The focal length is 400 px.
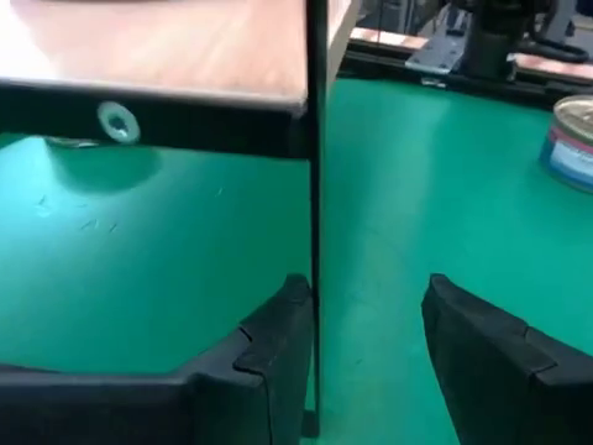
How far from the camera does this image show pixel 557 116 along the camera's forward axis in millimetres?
289

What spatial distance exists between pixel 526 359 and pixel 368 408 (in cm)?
13.3

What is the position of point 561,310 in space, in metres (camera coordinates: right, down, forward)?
(0.148, 0.049, 0.209)

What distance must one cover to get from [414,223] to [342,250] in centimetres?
5.7

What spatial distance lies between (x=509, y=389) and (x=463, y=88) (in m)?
0.428

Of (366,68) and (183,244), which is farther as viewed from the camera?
(366,68)

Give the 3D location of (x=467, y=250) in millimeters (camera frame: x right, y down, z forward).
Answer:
(110, 18, 248)

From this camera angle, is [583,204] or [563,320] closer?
[563,320]

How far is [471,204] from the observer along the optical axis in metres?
0.283

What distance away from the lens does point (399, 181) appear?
0.308 meters

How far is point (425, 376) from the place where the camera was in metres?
0.186

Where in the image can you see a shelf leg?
(316, 186)

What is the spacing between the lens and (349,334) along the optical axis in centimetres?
20.6

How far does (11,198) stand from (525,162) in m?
0.402

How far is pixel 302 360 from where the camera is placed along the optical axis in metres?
0.083

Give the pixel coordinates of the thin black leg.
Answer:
[314,267]

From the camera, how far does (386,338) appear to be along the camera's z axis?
20.3 cm

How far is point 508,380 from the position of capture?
0.060 metres

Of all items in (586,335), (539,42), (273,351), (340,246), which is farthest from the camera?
(539,42)
